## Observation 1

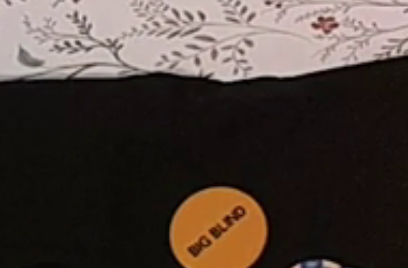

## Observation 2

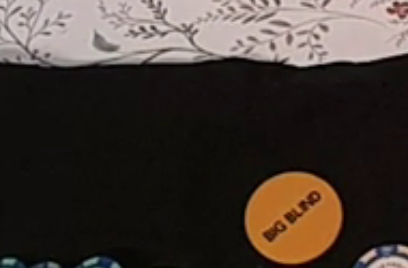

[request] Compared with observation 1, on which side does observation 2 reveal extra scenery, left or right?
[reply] left
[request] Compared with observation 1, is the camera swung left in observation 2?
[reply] yes
